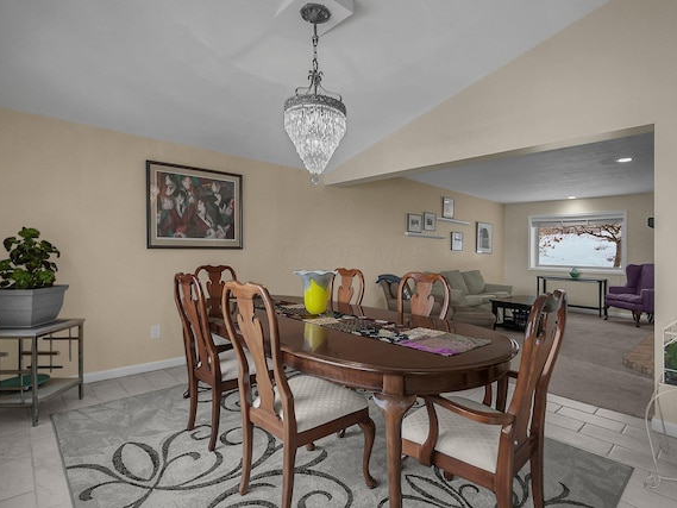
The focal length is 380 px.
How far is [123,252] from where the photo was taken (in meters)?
3.41

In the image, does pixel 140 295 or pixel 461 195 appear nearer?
pixel 140 295

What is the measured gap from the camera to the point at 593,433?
91.2 inches

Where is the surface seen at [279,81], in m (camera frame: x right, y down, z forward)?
(-0.47, -1.37, 3.03)

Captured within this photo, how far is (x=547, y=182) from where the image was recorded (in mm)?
5819

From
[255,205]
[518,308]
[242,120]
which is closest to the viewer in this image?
[242,120]

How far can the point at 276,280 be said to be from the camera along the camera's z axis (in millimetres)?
4375

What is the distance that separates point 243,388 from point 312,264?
9.72 feet

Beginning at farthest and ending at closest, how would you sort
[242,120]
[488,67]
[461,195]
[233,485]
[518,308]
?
[461,195], [518,308], [242,120], [488,67], [233,485]

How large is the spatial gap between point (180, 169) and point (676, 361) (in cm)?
395

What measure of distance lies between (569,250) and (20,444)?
8.44 metres

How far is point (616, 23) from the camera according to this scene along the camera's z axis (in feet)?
7.76

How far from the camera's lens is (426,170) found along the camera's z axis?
12.2ft

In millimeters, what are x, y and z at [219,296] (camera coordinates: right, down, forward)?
(-1038, 376, 3373)

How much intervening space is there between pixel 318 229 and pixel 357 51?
2337mm

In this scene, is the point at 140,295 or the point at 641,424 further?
the point at 140,295

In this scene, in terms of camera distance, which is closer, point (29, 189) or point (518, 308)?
point (29, 189)

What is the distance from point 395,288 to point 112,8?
4.10 meters

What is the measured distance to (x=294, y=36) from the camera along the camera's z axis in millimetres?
2529

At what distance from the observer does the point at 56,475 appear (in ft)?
6.31

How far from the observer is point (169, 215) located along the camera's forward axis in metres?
3.63

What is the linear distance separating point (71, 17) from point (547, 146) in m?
3.15

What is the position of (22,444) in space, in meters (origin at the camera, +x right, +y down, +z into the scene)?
(-1.79, 1.08, 2.23)
